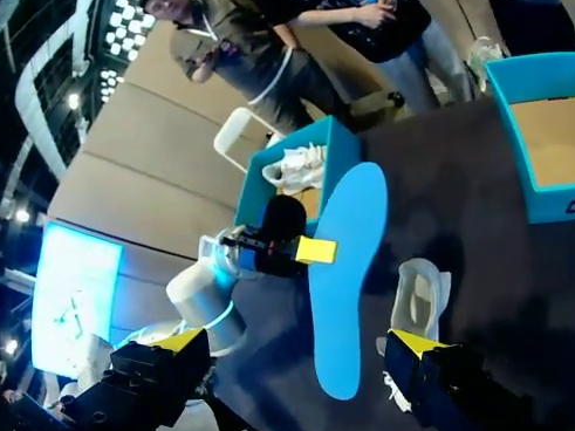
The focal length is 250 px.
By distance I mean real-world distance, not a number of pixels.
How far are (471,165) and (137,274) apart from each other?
6.674 feet

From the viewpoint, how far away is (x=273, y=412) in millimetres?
568

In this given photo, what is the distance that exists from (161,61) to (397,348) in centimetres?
278.5

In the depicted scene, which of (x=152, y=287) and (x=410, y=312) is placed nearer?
(x=410, y=312)

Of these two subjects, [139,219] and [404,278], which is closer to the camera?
[404,278]

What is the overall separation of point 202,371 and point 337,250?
0.578 feet

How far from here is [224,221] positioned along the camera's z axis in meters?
2.330

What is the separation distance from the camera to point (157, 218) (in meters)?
1.859

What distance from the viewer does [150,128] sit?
1.966 meters

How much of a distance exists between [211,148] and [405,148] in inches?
85.92

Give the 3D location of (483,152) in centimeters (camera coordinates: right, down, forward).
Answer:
(41.7, -15.1, 39.8)

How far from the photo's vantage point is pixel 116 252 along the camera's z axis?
144.9cm

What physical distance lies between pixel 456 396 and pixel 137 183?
2.256 metres

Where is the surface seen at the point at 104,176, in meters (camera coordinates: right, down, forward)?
(-1.507, -0.371, 1.617)

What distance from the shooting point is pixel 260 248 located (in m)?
0.306

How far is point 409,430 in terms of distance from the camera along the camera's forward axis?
303 mm

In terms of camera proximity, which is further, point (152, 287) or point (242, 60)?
point (152, 287)

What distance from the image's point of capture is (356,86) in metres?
1.670

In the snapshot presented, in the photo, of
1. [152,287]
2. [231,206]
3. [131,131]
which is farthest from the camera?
[231,206]

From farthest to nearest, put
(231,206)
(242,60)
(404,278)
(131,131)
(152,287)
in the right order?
(231,206), (131,131), (152,287), (242,60), (404,278)

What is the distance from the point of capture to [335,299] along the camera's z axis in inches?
8.91

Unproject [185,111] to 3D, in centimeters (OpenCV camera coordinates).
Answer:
(-103.7, -108.0, 221.9)

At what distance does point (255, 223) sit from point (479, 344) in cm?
73.5
